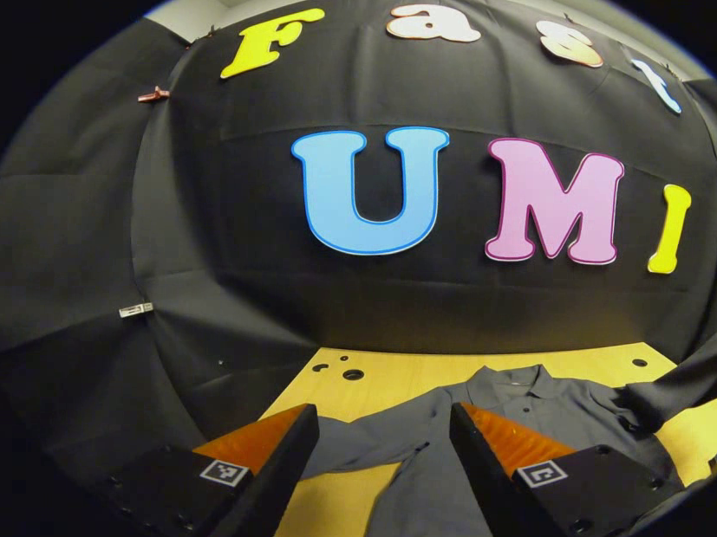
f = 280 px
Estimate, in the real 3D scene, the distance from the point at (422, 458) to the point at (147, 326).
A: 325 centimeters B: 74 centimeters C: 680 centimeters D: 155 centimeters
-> B
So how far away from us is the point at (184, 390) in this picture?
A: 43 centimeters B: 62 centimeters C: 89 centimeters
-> B
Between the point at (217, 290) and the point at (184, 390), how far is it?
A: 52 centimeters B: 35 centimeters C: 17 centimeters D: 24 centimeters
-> B
